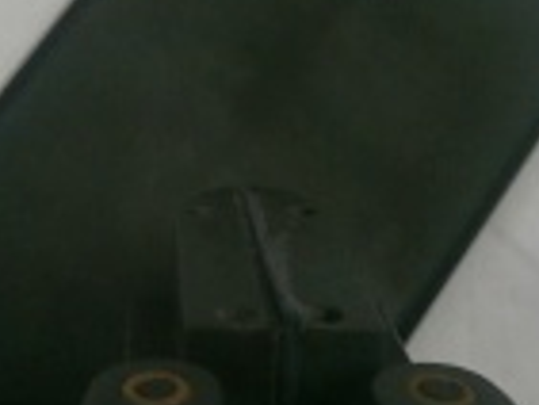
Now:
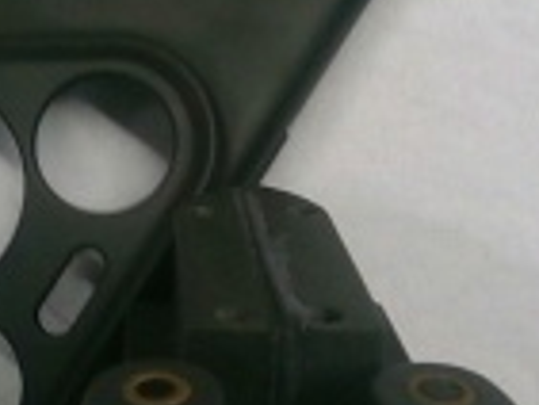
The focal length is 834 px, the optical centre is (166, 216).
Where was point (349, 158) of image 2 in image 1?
out of view
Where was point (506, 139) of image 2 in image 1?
out of view
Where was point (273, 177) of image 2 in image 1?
out of view
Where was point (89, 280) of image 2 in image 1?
out of view
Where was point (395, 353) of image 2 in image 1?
on the gripper
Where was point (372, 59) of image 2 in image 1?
out of view
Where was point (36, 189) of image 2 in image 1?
out of view
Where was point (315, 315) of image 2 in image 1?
on the gripper
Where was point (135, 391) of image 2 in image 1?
on the gripper
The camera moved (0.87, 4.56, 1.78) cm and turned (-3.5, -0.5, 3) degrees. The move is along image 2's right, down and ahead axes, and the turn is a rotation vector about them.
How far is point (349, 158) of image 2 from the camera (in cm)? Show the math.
In image 1: out of view, so can't triangulate
Depth by eye: about 11.7 cm
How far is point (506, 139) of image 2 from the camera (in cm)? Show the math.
In image 1: out of view, so can't triangulate
Depth by eye: about 11.6 cm
